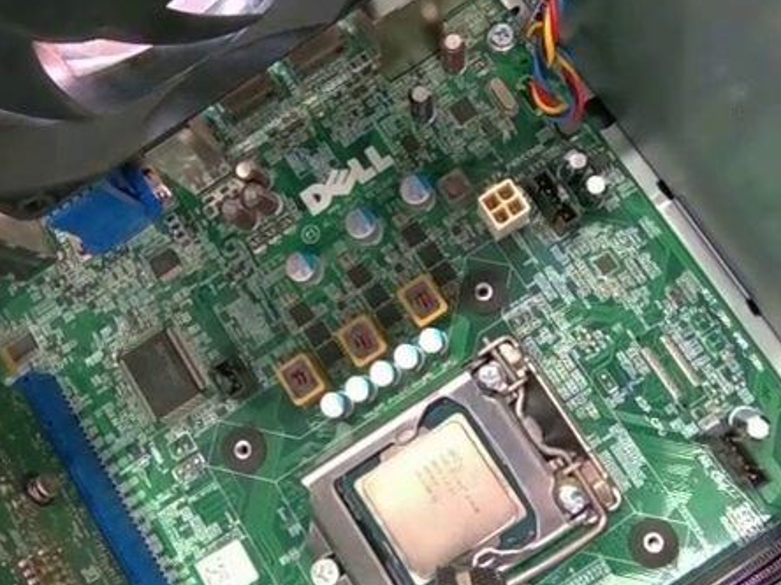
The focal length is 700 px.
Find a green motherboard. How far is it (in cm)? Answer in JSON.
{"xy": [196, 348], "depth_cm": 18.8}
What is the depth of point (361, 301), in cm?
18.6
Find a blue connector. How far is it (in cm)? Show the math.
Pixel: (116, 208)
Edge pixels: (76, 235), (150, 185)
Size in the image = sqrt((150 - 76)^2 + (235 - 185)^2) = 89 px
Physical size ≈ 2.4 cm
Depth = focal length * physical size / size in the image = 700 * 2.4 / 89 = 18.9 cm
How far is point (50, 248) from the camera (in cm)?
19.3
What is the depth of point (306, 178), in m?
0.192
